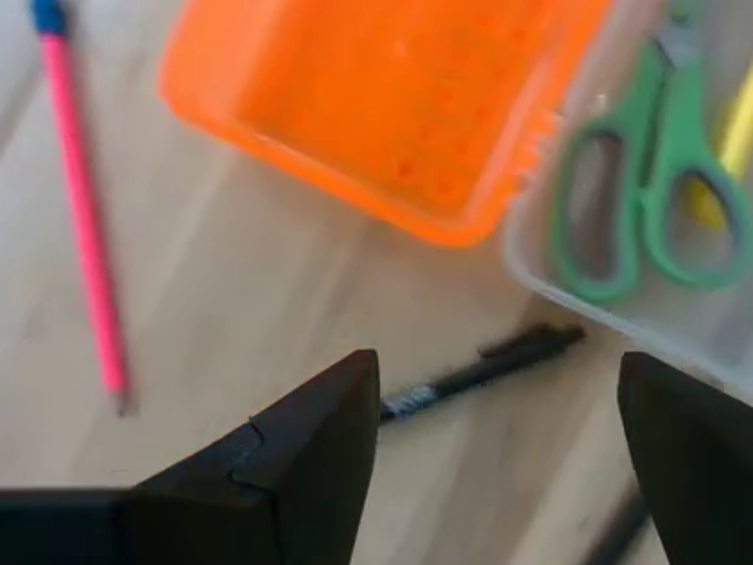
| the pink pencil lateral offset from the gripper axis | 17.9 centimeters to the left |
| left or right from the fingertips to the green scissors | right |
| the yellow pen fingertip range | 17.4 centimeters |
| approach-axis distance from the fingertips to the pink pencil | 16.2 centimeters |
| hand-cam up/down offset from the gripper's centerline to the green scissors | 3.7 centimeters up |
